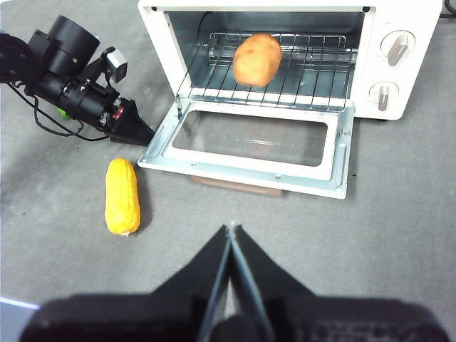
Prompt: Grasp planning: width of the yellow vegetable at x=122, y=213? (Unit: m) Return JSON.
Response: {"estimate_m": 0.042}

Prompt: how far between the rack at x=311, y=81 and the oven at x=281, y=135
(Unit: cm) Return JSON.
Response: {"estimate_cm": 10.6}

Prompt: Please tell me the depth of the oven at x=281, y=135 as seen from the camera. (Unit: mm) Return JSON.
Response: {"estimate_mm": 525}

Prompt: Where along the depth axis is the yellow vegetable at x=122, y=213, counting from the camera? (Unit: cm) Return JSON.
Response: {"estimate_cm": 43.3}

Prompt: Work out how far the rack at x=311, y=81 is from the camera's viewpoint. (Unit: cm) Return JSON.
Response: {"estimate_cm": 54.1}

